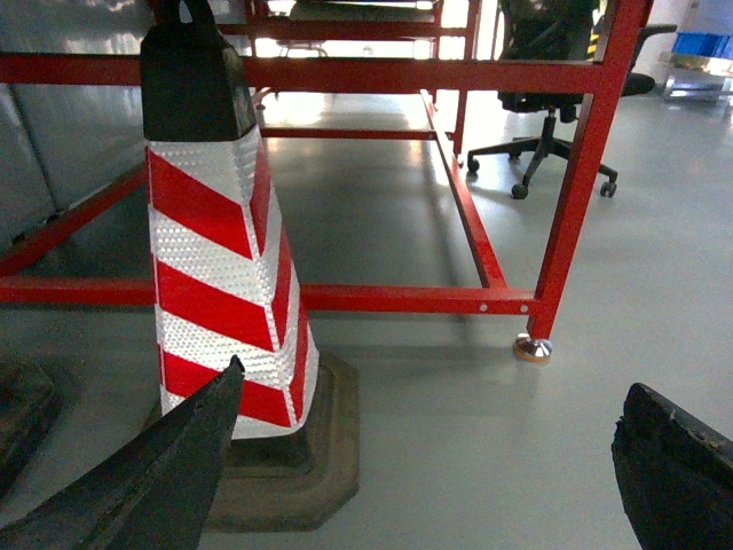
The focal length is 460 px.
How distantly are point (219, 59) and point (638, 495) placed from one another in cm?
50.6

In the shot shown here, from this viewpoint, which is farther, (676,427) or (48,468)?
(48,468)

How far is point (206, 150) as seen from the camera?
48.9 centimetres

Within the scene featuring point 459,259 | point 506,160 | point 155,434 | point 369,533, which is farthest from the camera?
point 506,160

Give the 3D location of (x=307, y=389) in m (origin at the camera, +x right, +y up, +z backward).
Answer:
(-0.103, -0.162, -0.707)

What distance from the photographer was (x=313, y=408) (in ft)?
2.540

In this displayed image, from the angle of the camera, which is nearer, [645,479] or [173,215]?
[645,479]

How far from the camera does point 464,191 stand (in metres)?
1.344

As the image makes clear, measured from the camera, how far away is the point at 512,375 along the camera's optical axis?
0.914 meters

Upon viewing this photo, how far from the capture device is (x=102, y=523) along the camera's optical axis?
6.1cm

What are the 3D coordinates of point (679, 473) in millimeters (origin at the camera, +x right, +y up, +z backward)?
(52, -32, -78)

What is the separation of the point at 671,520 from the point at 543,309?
86.6 centimetres

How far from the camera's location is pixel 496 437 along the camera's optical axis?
0.790m

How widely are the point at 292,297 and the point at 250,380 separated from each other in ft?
0.431

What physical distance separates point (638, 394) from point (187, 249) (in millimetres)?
521

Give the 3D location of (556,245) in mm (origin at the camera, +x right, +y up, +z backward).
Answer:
(328, 69, -827)

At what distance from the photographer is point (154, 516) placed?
68 mm

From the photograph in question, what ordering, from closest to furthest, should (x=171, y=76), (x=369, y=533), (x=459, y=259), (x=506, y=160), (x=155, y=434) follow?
(x=155, y=434) → (x=171, y=76) → (x=369, y=533) → (x=459, y=259) → (x=506, y=160)

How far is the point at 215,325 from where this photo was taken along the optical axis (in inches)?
22.69

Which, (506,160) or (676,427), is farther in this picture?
(506,160)

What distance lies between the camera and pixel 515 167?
2.011 meters

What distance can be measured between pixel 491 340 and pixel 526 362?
0.290 feet

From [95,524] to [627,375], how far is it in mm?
1023
